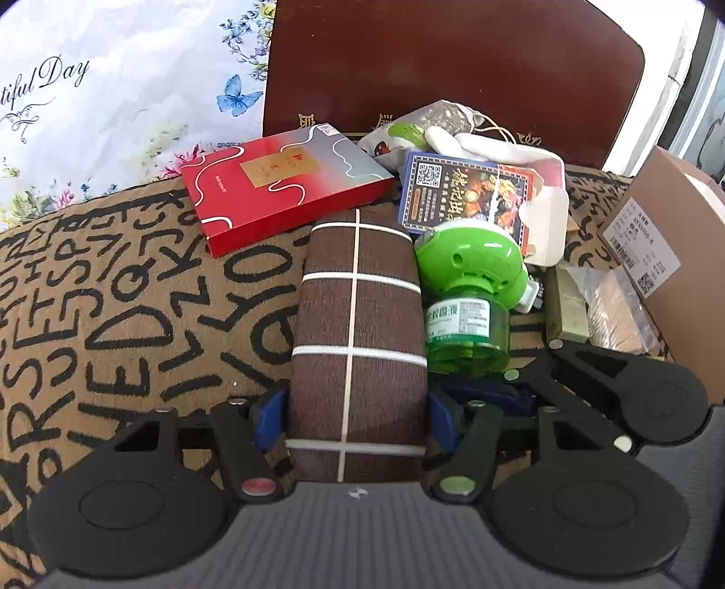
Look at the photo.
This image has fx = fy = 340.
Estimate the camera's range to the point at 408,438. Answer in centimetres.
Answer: The depth of the point at 408,438 is 12.4 centimetres.
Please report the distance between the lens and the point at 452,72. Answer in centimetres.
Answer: From the viewpoint of this photo, the point at 452,72 is 25.9 centimetres away.
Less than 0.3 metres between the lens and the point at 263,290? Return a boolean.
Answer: true
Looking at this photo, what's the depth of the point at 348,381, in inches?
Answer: Looking through the camera, the point at 348,381 is about 5.0 inches away.
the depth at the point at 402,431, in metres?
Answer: Along the camera's viewing axis, the point at 402,431 is 0.124 metres out.
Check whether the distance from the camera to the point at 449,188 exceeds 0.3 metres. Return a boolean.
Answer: false
